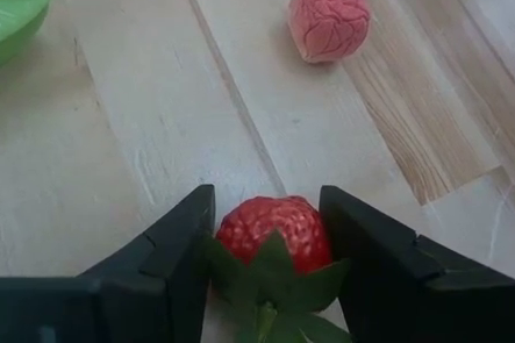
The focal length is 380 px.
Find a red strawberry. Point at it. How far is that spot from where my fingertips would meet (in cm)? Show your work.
Where the fingertips would meet: at (268, 200), depth: about 10.9 cm
Red strawberry: at (270, 226), depth: about 8.7 cm
Forward = object depth - fingertip depth = 8.7 - 10.9 = -2.2 cm
Right of the fingertips: about -0.2 cm
Down from the fingertips: about 0.2 cm
Total distance = sqrt(forward^2 + right^2 + down^2) = sqrt((-2.2)^2 + (-0.2)^2 + 0.2^2) = 2.2 cm
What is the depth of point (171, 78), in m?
0.125
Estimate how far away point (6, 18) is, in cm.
9.4
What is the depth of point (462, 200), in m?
0.134
